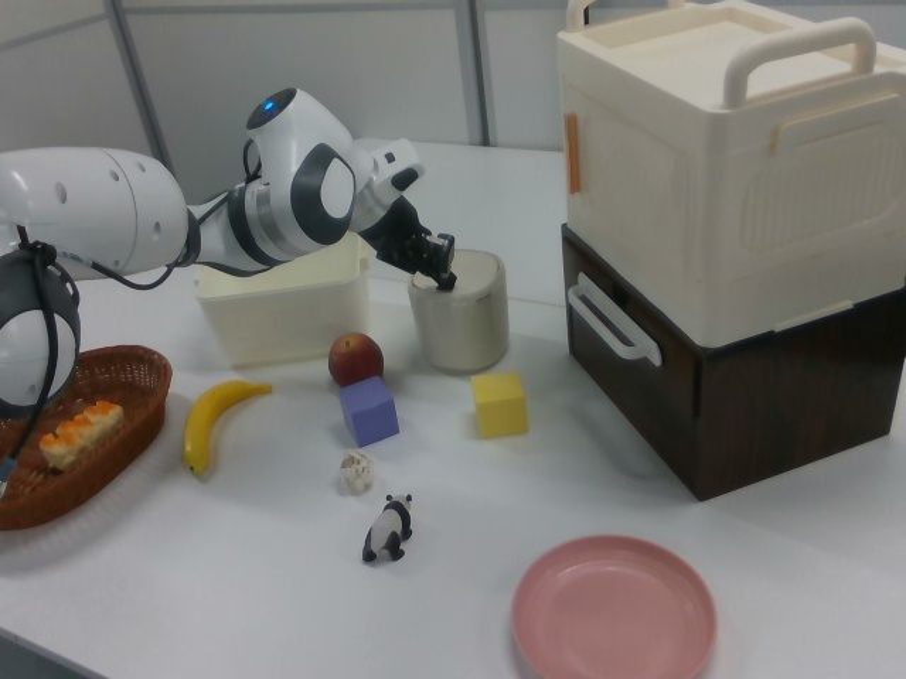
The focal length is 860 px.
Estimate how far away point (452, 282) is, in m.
1.16
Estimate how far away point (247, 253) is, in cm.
94.2
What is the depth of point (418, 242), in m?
1.08
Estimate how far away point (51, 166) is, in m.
0.65
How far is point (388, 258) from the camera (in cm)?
114.6
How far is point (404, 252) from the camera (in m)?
1.12
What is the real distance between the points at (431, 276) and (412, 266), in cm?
3.4
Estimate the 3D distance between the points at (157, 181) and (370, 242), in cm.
37.6
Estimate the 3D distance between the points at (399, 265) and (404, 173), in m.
0.18
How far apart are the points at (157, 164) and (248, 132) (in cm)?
21.1
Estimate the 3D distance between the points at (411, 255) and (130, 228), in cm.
45.4
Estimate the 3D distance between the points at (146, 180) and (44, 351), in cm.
18.8
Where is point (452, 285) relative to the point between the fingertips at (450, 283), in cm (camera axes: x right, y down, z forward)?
0.2, 0.3, -1.4
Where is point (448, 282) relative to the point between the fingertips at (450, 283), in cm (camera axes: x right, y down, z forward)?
-0.4, -0.1, -1.9
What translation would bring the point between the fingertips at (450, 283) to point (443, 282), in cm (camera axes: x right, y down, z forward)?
-0.9, 0.0, -2.2
